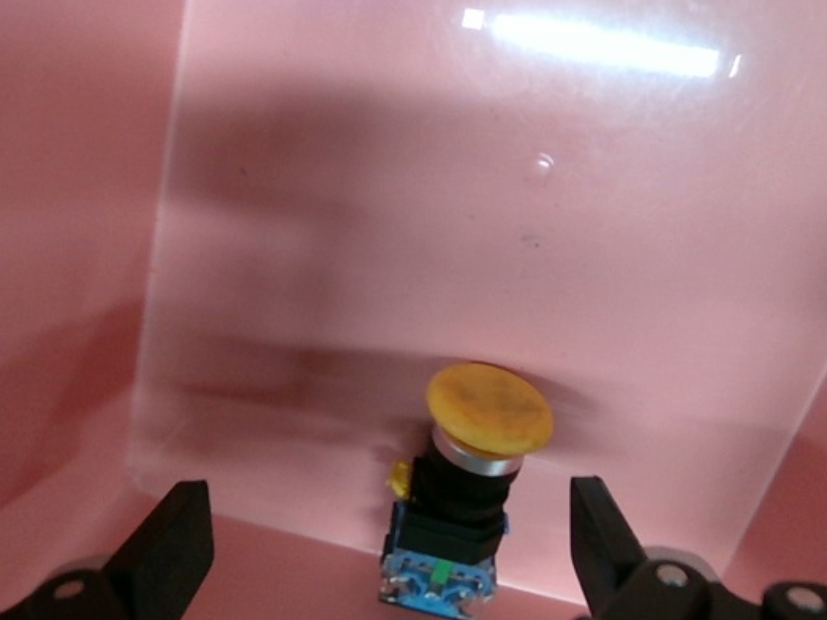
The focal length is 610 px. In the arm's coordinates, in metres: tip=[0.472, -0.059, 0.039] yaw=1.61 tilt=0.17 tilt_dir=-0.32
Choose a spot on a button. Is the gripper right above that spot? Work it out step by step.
Button: at (467, 505)
Spot straight below the gripper: (406, 416)
Gap right in the image ≈ 0.021 m
Gap up in the image ≈ -0.013 m
Image right, in the arm's axes = (cos(yaw), sin(yaw)) = (cos(1.61), sin(1.61)) = (-0.039, 0.999)
Image up, in the arm's axes = (-sin(yaw), cos(yaw)) = (-0.999, -0.039)
Move = gap right × image right + gap up × image up = 0.021 × (-0.039, 0.999) + (-0.013) × (-0.999, -0.039) = (0.012, 0.021) m
New position = tip + move = (0.472, -0.059) + (0.012, 0.021) = (0.484, -0.038) m
Length of the move = √(0.012² + 0.021²) = 0.024 m
Lined up (within 0.02 m)? 0.024 ≥ 0.02, so no
